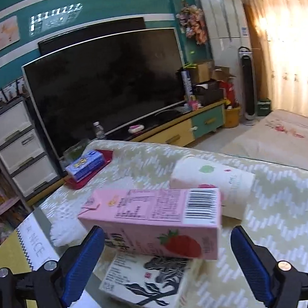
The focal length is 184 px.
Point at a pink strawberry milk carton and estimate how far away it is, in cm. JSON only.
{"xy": [151, 221], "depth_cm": 12.6}
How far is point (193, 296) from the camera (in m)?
0.146
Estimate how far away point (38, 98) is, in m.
0.984
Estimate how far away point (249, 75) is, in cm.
170.1
